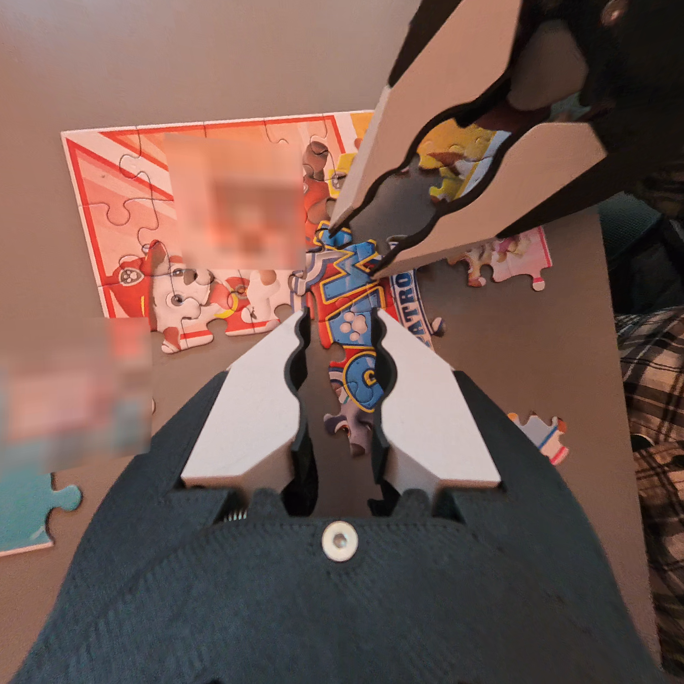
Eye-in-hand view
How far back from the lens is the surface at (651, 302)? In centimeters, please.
46.6 cm
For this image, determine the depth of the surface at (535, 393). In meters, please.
0.187 m
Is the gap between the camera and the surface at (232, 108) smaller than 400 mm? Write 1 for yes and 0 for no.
1
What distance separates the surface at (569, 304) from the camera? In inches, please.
7.7 in
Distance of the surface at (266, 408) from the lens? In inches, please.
3.1 in
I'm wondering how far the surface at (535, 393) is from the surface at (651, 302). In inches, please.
18.9 in
